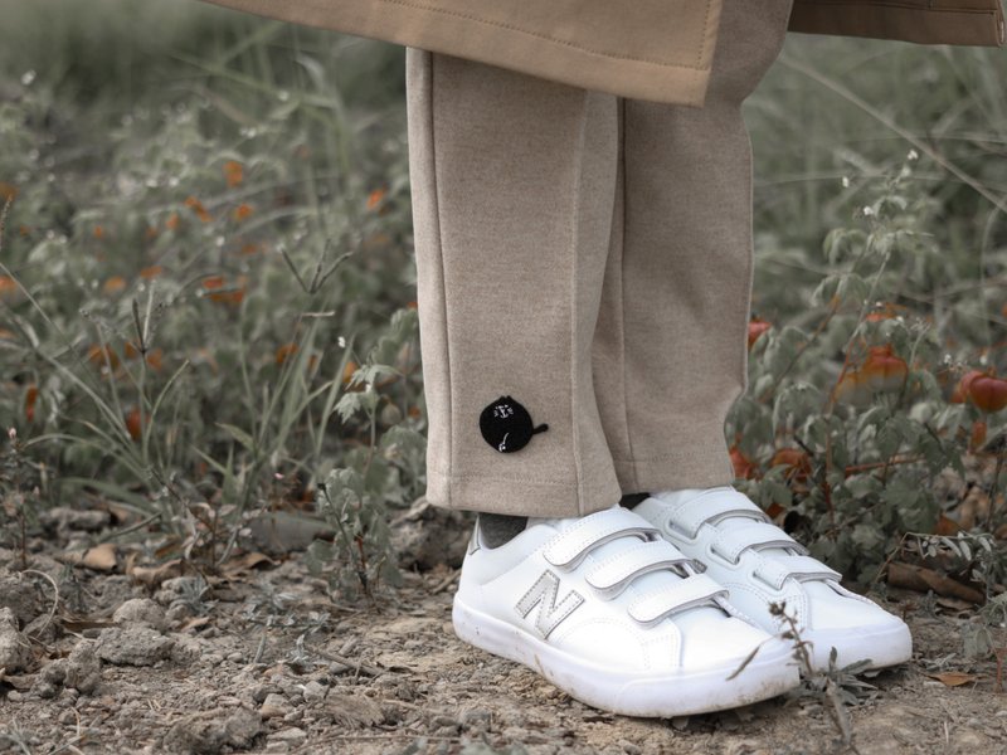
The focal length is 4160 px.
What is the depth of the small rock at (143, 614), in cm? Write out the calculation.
Edge pixels: (112, 615), (168, 621)
Real size ≈ 2.9 cm
Size in the image = √((168 − 112)² + (621 − 615)²) = 56 px
Distance from the camera = focal length × real size ÷ size in the image = 4160 × 2.9 ÷ 56 = 215.4 cm
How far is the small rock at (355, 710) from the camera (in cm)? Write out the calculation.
Edge pixels: (325, 709), (384, 713)
Real size ≈ 2.8 cm
Size in the image = √((384 − 325)² + (713 − 709)²) = 59 px
Distance from the camera = focal length × real size ÷ size in the image = 4160 × 2.8 ÷ 59 = 197.4 cm
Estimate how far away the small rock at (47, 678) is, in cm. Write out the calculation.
Edge pixels: (59, 658), (43, 698)
Real size ≈ 2.1 cm
Size in the image = √((59 − 43)² + (698 − 658)²) = 43 px
Distance from the camera = focal length × real size ÷ size in the image = 4160 × 2.1 ÷ 43 = 203.2 cm
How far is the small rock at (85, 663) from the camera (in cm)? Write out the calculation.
Edge pixels: (83, 639), (83, 694)
Real size ≈ 2.7 cm
Size in the image = 694 − 639 = 55 px
Distance from the camera = focal length × real size ÷ size in the image = 4160 × 2.7 ÷ 55 = 204.2 cm
